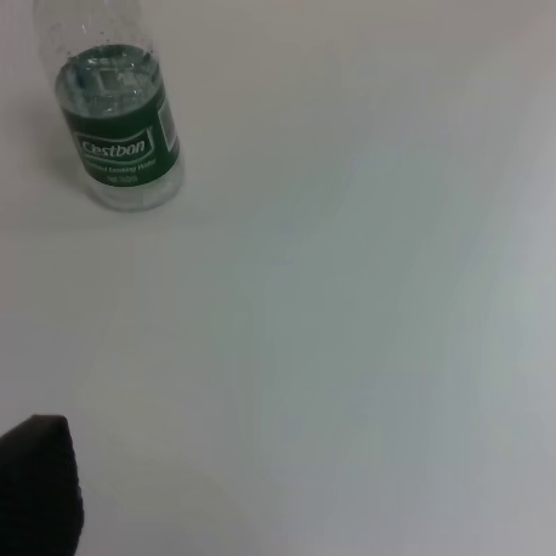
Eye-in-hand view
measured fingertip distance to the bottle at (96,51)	309 millimetres
